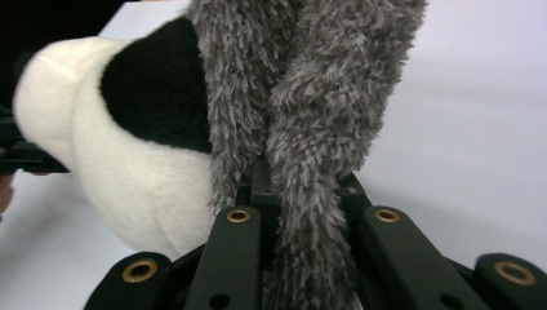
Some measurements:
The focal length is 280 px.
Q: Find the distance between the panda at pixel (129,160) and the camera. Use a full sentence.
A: The depth at the panda at pixel (129,160) is 5.0 inches.
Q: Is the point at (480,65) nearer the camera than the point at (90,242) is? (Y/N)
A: Y
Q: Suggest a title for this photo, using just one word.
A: Plush
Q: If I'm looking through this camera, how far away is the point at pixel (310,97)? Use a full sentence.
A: The z-distance from the camera to the point at pixel (310,97) is 3.1 inches.
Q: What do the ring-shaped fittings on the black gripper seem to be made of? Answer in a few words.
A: brass-colored metal
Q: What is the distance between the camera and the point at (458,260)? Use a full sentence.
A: The depth at the point at (458,260) is 6.4 inches.
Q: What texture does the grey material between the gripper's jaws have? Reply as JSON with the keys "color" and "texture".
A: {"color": "grey", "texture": "shaggy"}
